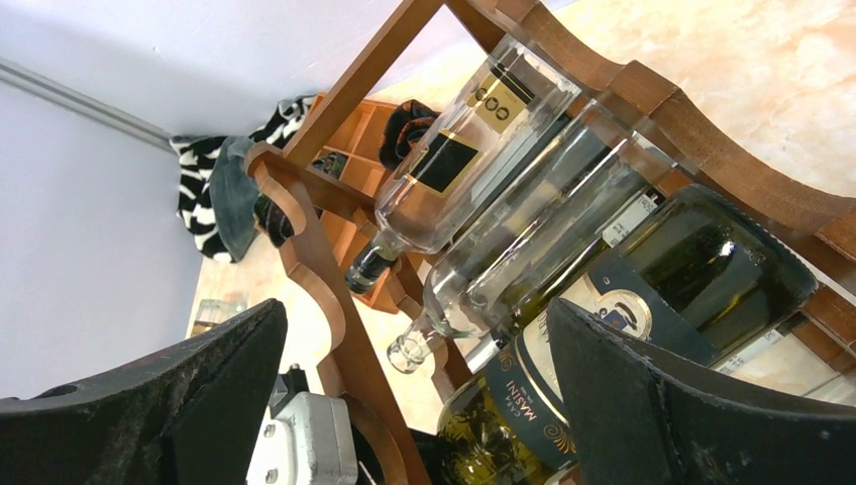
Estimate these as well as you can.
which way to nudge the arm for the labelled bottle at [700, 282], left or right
right
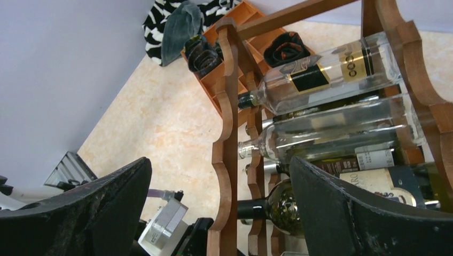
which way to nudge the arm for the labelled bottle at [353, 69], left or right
right
